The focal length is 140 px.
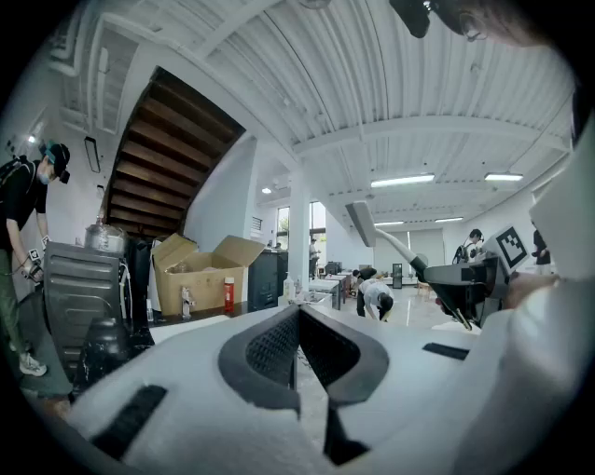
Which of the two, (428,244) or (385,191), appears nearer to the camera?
(385,191)

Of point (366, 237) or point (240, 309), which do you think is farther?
point (240, 309)

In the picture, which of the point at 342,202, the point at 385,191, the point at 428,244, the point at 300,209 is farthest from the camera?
the point at 428,244

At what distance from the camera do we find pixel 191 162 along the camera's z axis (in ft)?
4.870

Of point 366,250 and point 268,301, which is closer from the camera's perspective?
point 268,301

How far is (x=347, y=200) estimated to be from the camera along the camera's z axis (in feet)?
11.464

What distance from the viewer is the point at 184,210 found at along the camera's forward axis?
1962 millimetres

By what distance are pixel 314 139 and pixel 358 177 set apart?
1417 mm

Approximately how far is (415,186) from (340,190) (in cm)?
187.8

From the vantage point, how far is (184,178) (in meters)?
1.600

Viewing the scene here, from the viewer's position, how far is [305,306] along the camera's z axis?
10.5 cm

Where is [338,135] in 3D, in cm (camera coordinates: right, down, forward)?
(55.0, -138.7, 161.4)

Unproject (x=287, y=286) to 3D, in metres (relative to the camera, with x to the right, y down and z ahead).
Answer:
(-0.102, 0.509, 1.410)

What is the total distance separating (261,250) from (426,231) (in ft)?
19.708

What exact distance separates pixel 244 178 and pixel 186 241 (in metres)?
0.983

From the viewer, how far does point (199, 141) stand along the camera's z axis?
129.5 centimetres

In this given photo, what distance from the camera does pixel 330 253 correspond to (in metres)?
5.702

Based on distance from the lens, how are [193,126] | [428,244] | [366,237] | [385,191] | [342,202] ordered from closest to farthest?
[366,237], [193,126], [385,191], [342,202], [428,244]

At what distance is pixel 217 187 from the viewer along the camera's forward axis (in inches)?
70.21

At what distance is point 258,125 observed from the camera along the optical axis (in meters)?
1.318

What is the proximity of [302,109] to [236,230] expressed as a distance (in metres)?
1.628

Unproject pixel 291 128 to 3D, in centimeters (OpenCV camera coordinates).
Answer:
(-8.4, -149.9, 164.5)

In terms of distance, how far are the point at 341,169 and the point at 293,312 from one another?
2923mm
